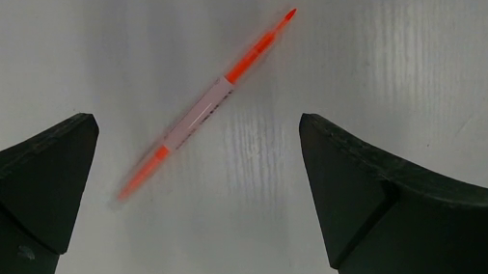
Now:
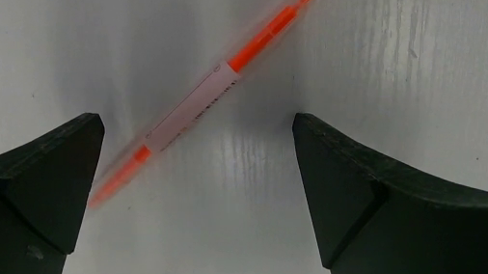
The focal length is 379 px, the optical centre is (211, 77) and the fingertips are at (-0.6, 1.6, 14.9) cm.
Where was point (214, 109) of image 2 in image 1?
[217, 113]
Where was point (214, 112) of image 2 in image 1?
[217, 116]
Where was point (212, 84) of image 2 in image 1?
[214, 93]
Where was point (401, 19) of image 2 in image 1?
[356, 38]
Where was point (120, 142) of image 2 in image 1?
[143, 143]
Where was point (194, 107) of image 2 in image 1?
[201, 112]
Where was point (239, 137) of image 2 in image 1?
[238, 135]
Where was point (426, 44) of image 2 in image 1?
[376, 56]
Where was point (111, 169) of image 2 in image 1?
[137, 166]
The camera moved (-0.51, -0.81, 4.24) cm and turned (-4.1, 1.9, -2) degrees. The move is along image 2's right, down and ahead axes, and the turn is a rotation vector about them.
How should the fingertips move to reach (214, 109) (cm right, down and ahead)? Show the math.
Match in image 1: (217, 113)
Lens distortion: small
Corrected for the turn = (217, 113) rotated by (4.1, -1.9, 2) degrees = (204, 86)
Shift in y = 86 - 109 = -23 px
Pixels from centre = 86 - 77 = 9 px
Depth = (focal length × move down - pixels from centre × move ahead) / shift = (379 × (-0.81) - 9 × 4.24) / (-23) = (-306.99 - 38.16) / (-23) = -345.15 / (-23) = 15.0 cm
Right of the camera = (x - centre x) × depth / focal length = (214 - 211) × 15.0 / 379 = 0.1 cm
Down from the camera = (y - centre y) × depth / focal length = (109 - 77) × 15.0 / 379 = 1.3 cm
Offset = (right, down, depth) - fingertips = (0.1, 1.3, 15.0) - (-0.6, 1.6, 14.9) = (0.7, -0.3, 0.1) cm
Would closing now pinch that exact spot? yes
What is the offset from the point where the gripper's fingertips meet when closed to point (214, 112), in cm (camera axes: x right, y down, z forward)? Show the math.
Match in image 1: (217, 116)
Lens distortion: small
Corrected for the turn = (217, 116) rotated by (4.1, -1.9, 2) degrees = (204, 89)
Shift in y = 89 - 112 = -23 px
Pixels from centre = 89 - 77 = 12 px
Depth = (focal length × move down - pixels from centre × move ahead) / shift = (379 × (-0.81) - 12 × 4.24) / (-23) = (-306.99 - 50.88) / (-23) = -357.87 / (-23) = 15.6 cm
Right of the camera = (x - centre x) × depth / focal length = (214 - 211) × 15.6 / 379 = 0.1 cm
Down from the camera = (y - centre y) × depth / focal length = (112 - 77) × 15.6 / 379 = 1.4 cm
Offset = (right, down, depth) - fingertips = (0.1, 1.4, 15.6) - (-0.6, 1.6, 14.9) = (0.7, -0.2, 0.7) cm
Would closing now pinch that exact spot? maybe
